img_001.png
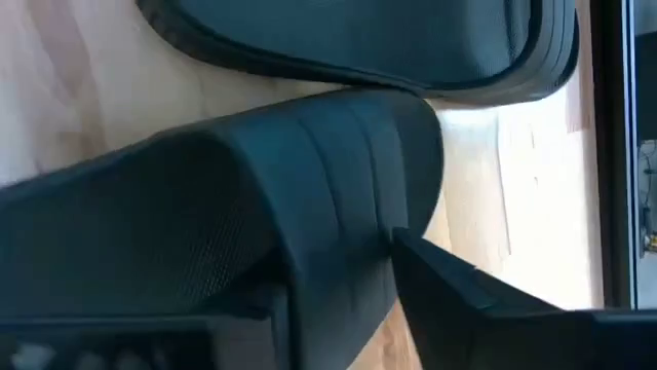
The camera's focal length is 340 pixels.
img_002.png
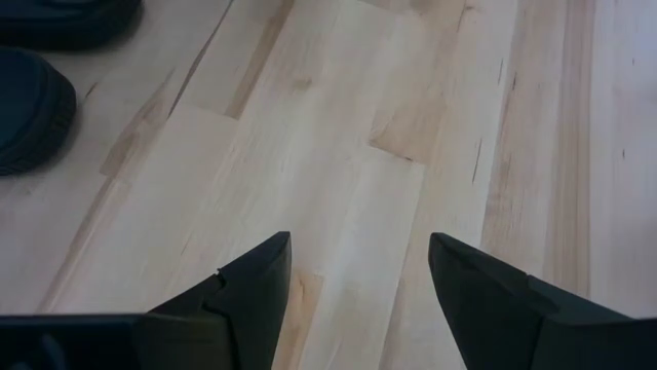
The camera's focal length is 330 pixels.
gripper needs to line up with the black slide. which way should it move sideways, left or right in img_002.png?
left
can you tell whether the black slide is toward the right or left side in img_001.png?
right
